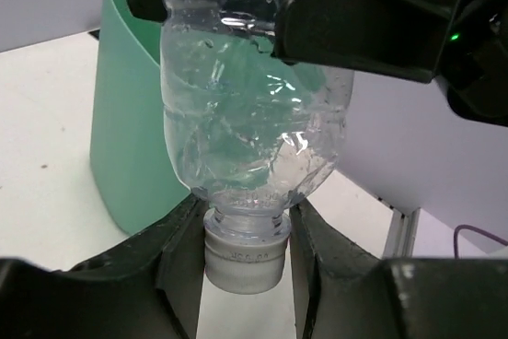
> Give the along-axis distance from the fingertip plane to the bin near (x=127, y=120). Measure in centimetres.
16.0 centimetres.
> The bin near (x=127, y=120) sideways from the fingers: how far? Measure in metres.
0.123 metres to the left.
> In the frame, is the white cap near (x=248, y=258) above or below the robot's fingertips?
Below.
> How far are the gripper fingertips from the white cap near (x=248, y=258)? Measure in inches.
1.2 inches.
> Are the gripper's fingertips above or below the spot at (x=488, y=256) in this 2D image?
Above.
